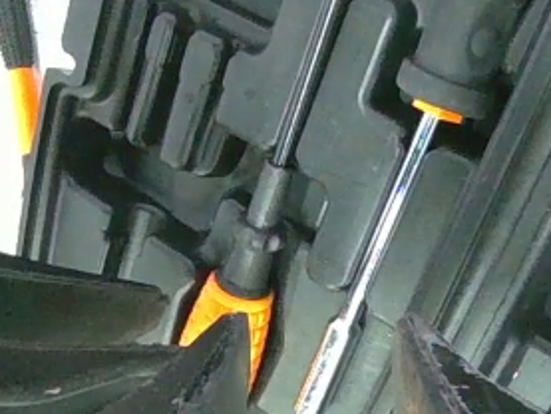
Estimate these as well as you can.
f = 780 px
[request] Please report the distance between the lens and the spot at pixel (82, 367). Roughly is fine.
[reply] 0.18 m
[request] Please report the distance between the lens and the spot at pixel (317, 285). Roughly is fine.
[reply] 0.22 m
[request] Please report the distance between the lens and the spot at pixel (430, 122). Roughly is fine.
[reply] 0.19 m
[request] Please report the distance between the lens and the spot at pixel (394, 317). Roughly is fine.
[reply] 0.21 m
